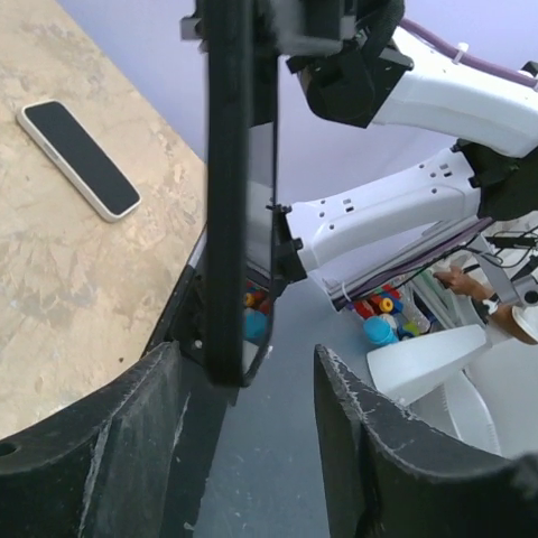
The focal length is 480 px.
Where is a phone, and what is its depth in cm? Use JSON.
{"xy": [48, 122], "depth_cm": 52.1}
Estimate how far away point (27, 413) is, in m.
0.363
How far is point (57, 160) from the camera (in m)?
0.511
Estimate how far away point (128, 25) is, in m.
0.701
